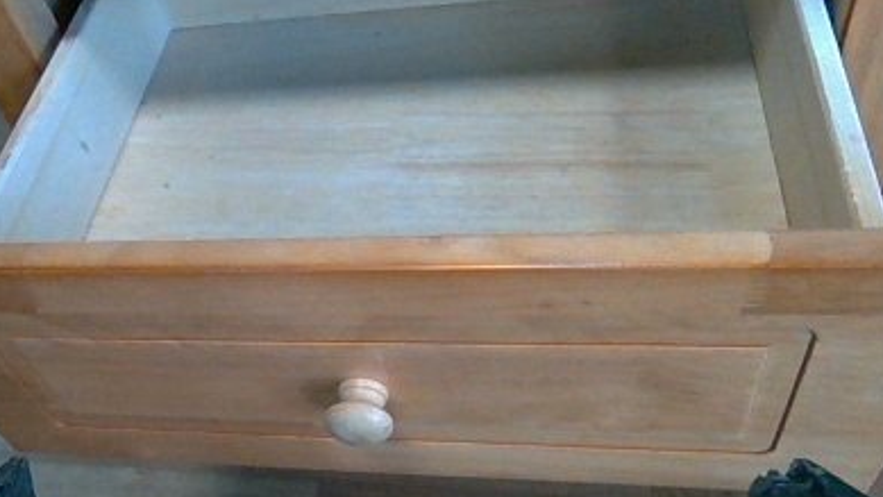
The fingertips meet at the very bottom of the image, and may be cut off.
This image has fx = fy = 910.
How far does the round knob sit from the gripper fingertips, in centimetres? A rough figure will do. 22 centimetres
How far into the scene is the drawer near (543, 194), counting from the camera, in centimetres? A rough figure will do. 42 centimetres
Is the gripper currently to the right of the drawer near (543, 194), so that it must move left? no
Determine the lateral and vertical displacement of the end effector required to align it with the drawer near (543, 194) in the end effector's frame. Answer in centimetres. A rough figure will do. 10 centimetres to the right; 11 centimetres down
